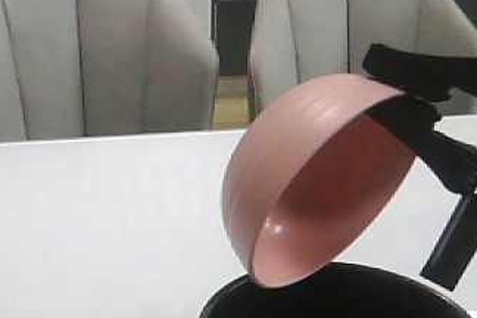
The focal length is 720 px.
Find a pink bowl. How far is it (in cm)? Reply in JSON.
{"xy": [320, 180], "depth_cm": 43.8}
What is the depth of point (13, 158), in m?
0.88
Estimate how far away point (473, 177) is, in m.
0.34
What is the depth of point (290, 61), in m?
1.38
